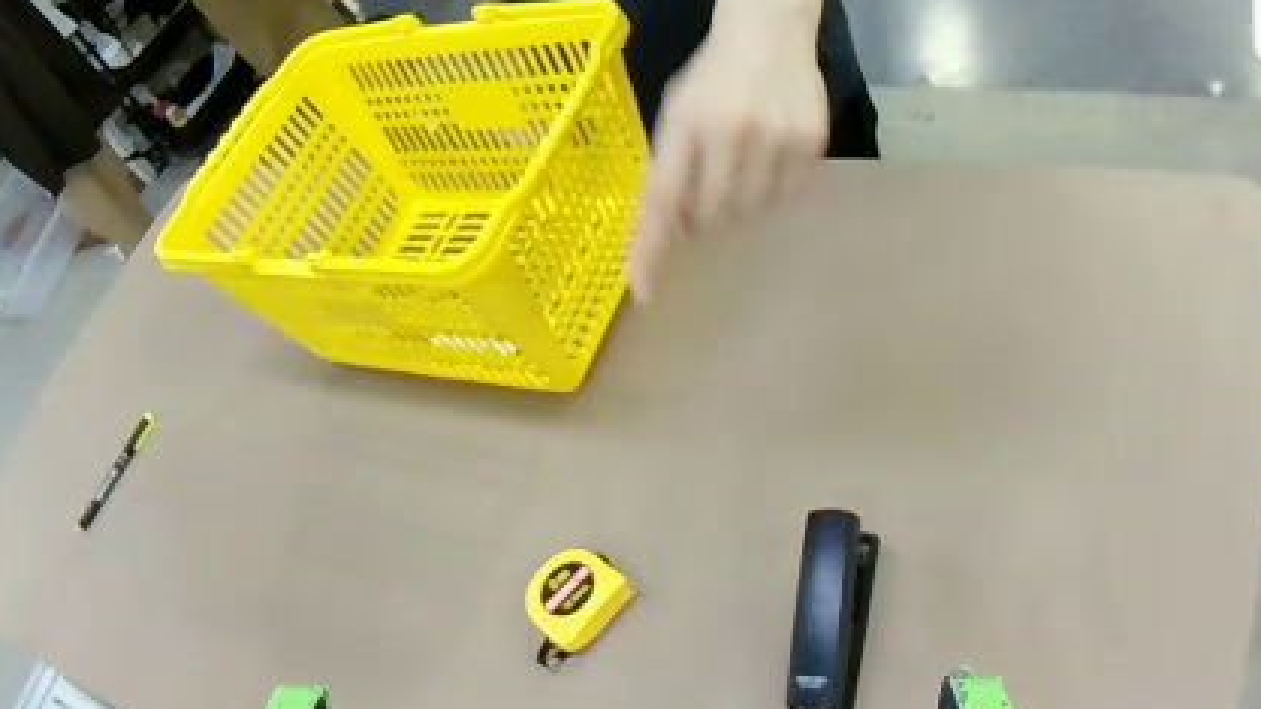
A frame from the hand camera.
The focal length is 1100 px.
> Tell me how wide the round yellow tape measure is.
approx. 6.1 cm
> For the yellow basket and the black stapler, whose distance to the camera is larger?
the yellow basket
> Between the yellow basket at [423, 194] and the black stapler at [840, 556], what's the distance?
approx. 57.6 cm
